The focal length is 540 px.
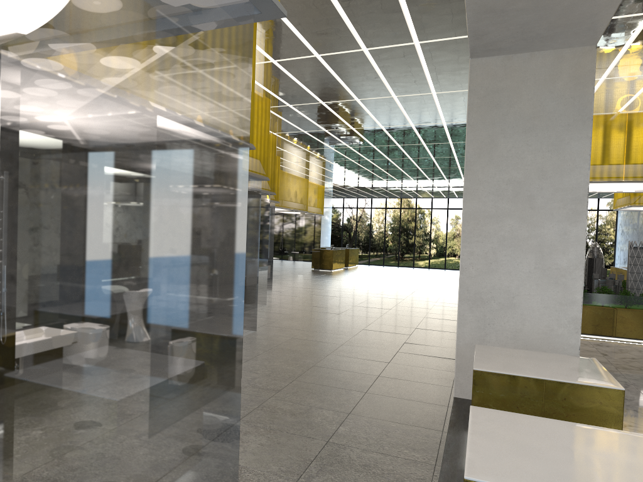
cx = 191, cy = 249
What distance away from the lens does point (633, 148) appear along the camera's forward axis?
44.7 ft

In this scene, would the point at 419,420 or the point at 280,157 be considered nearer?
the point at 419,420

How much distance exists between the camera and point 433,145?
63.6ft

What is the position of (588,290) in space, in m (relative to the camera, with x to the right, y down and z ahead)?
(11.65, 1.21, 15.71)

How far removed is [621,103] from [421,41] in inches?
288

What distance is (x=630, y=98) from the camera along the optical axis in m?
12.3

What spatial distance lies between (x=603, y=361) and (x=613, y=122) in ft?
21.2

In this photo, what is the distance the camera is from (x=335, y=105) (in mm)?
13888

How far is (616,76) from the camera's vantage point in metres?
10.7

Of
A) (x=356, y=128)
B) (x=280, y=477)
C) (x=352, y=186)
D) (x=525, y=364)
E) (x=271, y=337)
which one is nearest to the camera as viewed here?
(x=280, y=477)

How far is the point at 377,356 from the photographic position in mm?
11261

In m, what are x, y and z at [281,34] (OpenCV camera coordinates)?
(1.54, -3.64, 9.07)

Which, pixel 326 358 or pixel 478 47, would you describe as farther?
pixel 326 358

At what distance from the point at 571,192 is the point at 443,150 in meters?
13.5

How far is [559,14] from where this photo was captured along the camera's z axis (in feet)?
21.8

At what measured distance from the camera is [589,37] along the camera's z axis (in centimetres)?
738

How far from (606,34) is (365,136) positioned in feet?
31.2

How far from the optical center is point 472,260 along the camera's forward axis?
8.43 m

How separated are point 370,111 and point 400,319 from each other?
21.2 feet

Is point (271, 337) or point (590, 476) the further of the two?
point (271, 337)

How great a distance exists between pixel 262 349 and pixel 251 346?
1.14ft

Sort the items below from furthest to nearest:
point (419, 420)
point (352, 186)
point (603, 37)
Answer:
1. point (352, 186)
2. point (603, 37)
3. point (419, 420)

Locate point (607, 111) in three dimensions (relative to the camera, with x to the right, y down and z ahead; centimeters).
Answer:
(1057, -349, 1359)
